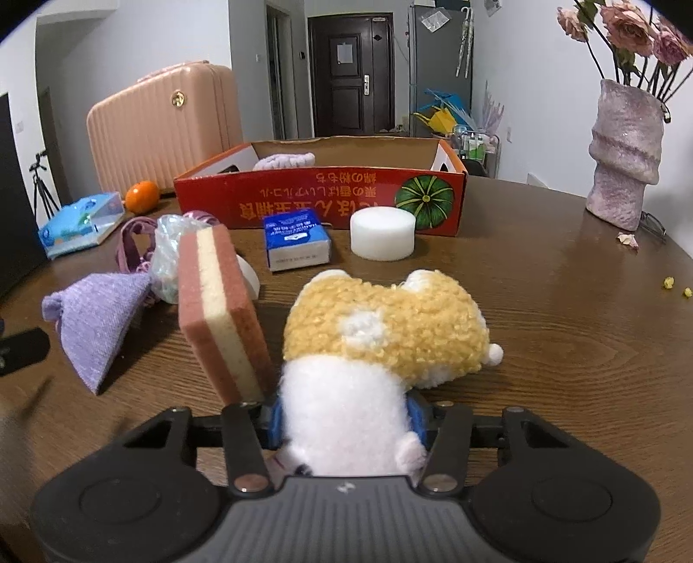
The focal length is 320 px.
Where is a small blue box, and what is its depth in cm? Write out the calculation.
Location: (297, 241)
Endpoints: (265, 244), (327, 234)
Span in the image = √((327 − 265)² + (244 − 234)²) = 63 px
True span ≈ 5.3 cm
Distance from the camera = focal length × true span ÷ span in the image = 320 × 5.3 ÷ 63 = 26.9 cm
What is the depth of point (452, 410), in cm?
9.1
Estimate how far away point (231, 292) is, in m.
0.135
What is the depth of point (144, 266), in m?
0.234
